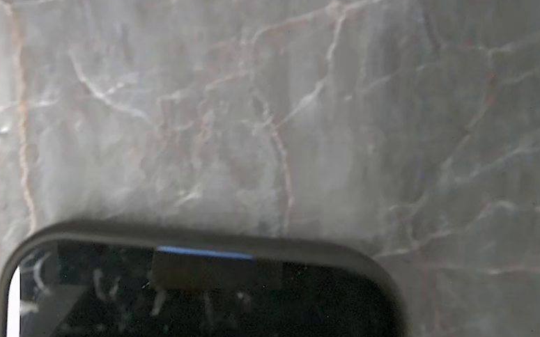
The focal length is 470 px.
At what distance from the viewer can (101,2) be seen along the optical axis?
0.283 feet

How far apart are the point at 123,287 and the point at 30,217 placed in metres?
0.024

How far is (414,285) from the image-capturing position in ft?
0.335

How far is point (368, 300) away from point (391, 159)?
1.02 inches

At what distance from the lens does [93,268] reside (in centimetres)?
8.4

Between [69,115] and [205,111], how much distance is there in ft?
0.088

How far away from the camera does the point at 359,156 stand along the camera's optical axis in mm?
98

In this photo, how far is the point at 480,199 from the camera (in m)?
0.102

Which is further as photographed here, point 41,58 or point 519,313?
point 519,313

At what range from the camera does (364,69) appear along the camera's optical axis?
0.096m

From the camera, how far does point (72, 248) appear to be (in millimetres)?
84

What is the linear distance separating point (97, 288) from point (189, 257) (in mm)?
18

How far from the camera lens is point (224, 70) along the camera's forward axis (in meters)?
0.091

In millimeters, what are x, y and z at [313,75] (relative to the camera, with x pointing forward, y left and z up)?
(94, -7, 17)

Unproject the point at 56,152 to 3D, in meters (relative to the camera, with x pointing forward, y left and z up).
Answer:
(0.088, 0.042, 0.003)

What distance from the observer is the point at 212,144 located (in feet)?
0.304

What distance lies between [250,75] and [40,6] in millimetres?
42

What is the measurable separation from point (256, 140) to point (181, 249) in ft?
0.080

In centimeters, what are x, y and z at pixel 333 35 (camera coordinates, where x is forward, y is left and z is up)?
(9.4, -1.1, 2.4)
